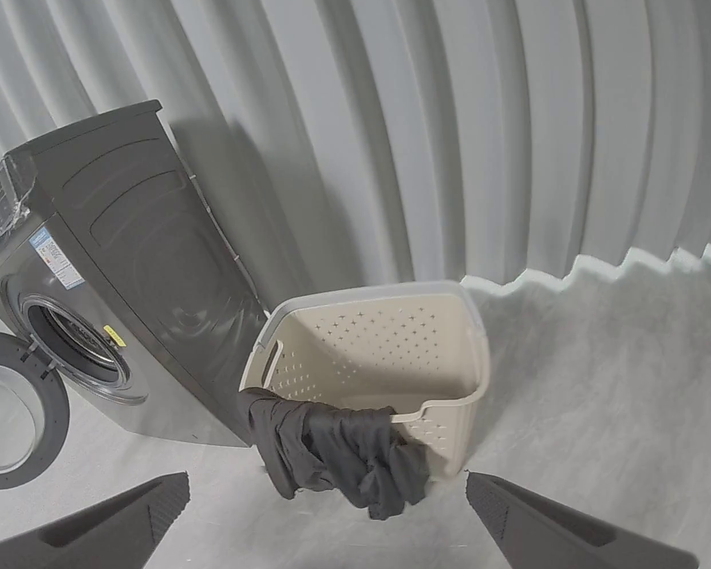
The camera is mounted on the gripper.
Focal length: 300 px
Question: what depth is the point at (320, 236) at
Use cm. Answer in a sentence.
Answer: Measured from the camera, the point at (320, 236) is 94.5 cm away.

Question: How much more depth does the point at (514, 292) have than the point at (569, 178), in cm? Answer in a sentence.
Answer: The extra depth of the point at (514, 292) over the point at (569, 178) is 22.1 cm.

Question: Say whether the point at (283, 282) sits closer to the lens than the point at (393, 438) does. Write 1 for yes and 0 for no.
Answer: 0

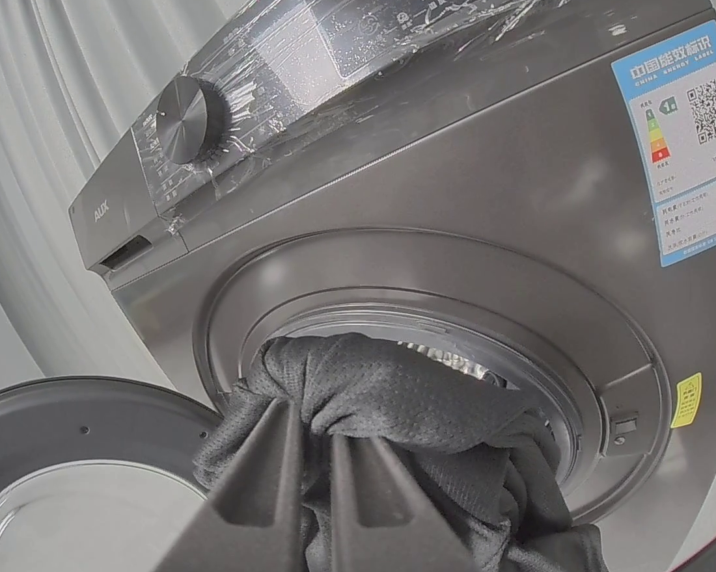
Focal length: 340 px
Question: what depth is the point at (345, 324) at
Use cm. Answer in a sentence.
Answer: Measured from the camera, the point at (345, 324) is 25.4 cm away.

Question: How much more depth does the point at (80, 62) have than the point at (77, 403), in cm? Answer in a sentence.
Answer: The extra depth of the point at (80, 62) over the point at (77, 403) is 50.3 cm.

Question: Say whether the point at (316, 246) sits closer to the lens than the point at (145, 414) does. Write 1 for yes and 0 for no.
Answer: 1

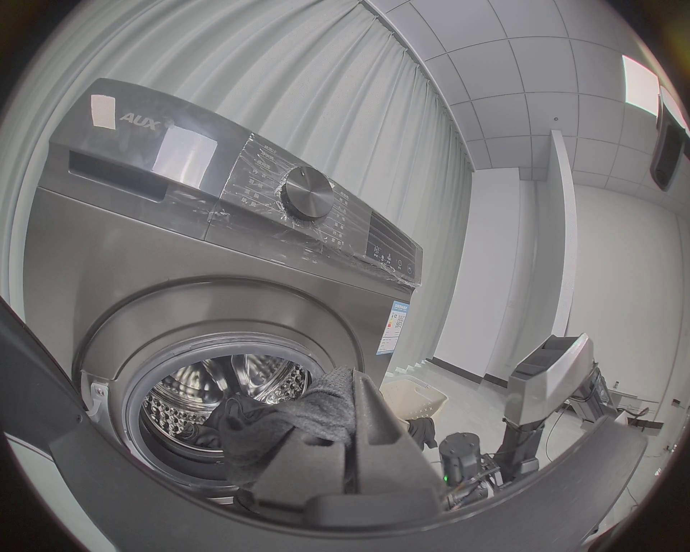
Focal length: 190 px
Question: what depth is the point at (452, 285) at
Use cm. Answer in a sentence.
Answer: Measured from the camera, the point at (452, 285) is 216.1 cm away.

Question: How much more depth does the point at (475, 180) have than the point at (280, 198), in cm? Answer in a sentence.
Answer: The extra depth of the point at (475, 180) over the point at (280, 198) is 213.7 cm.

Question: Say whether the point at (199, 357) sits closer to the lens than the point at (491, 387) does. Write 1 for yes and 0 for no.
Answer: 1

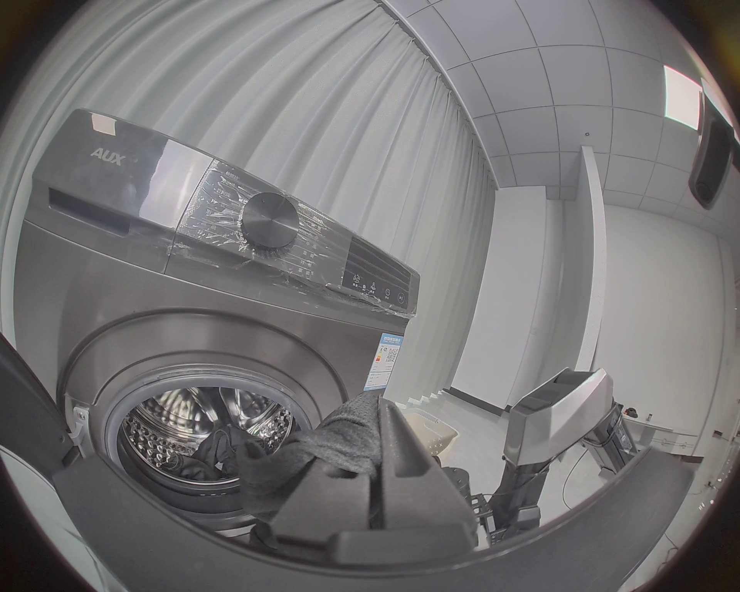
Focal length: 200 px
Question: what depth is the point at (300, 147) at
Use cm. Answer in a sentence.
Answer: Measured from the camera, the point at (300, 147) is 65.0 cm away.

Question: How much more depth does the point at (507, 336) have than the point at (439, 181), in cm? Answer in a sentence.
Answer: The extra depth of the point at (507, 336) over the point at (439, 181) is 67.2 cm.

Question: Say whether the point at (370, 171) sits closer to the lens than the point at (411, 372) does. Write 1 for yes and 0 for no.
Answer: 1

